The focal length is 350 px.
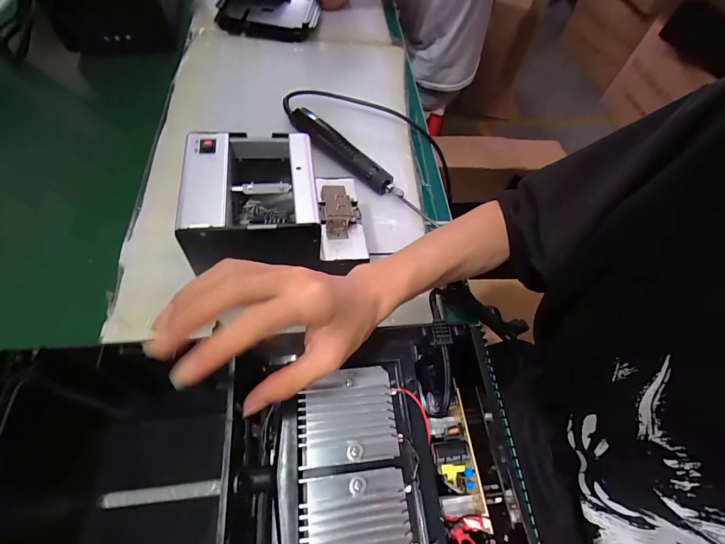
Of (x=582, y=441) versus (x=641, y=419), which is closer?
(x=641, y=419)

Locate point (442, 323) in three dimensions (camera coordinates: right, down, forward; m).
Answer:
(0.066, 0.043, 0.292)

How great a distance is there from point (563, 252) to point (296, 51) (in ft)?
2.09

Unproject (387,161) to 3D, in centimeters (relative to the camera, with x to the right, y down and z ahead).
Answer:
(4.0, -17.4, 55.6)

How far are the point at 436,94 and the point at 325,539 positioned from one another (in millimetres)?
1138

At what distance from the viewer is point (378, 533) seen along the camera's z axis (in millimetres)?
245

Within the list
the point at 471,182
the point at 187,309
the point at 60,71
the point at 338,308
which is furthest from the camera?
the point at 471,182

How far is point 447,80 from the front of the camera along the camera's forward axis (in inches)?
41.76

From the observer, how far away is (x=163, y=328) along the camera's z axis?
7.13 inches

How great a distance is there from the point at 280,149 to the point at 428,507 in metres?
0.35

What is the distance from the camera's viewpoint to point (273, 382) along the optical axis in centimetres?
21.9

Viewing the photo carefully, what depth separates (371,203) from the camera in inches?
20.53

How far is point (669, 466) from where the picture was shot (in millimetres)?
230

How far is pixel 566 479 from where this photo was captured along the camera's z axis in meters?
0.35

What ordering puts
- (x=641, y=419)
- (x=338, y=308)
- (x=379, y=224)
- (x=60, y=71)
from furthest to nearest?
(x=60, y=71)
(x=379, y=224)
(x=641, y=419)
(x=338, y=308)

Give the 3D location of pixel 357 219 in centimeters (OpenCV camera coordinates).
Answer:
(-0.6, -6.3, 42.2)

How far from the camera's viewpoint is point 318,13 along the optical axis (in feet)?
2.44

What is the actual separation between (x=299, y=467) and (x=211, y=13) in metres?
0.85

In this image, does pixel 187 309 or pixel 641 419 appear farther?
pixel 641 419

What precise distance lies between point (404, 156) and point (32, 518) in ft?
1.98

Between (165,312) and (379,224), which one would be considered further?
(379,224)

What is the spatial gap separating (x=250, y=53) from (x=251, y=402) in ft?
2.38

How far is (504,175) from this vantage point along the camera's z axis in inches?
42.00
